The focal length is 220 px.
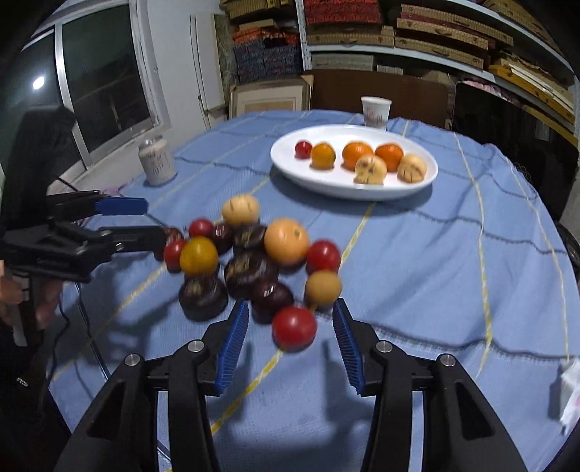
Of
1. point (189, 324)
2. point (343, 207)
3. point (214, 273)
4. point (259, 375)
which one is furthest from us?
point (343, 207)

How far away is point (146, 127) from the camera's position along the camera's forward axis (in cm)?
106.4

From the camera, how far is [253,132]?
518 millimetres

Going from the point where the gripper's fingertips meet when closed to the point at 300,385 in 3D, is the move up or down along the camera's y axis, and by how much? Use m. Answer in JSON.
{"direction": "down", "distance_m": 0.056}

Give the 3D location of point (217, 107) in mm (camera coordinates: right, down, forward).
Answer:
(-557, -1049, 1366)

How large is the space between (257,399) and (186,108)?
1640mm

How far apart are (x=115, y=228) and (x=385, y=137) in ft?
1.409

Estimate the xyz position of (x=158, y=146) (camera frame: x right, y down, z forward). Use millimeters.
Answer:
(-243, -185, 326)

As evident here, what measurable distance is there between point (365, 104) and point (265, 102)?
1127 mm

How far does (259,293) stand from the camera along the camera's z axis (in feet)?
0.522

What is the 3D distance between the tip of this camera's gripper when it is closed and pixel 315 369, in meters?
0.051

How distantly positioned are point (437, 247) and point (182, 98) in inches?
63.47

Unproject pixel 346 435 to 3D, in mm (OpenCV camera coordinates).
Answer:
(35, 118, 100)

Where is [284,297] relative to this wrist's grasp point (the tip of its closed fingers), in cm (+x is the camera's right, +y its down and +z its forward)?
(-0.6, 0.0, 2.9)

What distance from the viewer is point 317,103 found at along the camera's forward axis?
1186mm

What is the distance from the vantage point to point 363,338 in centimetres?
8.4

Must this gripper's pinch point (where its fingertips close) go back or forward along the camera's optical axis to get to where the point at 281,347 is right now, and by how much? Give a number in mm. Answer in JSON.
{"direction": "forward", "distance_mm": 23}

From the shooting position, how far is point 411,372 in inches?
2.49

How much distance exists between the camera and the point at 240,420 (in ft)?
0.370

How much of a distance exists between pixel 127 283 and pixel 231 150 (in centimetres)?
34.1

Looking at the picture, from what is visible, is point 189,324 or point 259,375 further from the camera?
point 189,324

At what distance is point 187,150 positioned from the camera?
0.480 m

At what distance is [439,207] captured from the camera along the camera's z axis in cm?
24.4

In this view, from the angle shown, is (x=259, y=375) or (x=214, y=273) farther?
(x=214, y=273)

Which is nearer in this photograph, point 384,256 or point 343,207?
point 384,256

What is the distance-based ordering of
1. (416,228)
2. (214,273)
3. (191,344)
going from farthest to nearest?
(416,228), (214,273), (191,344)

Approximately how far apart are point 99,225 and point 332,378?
1.469 feet
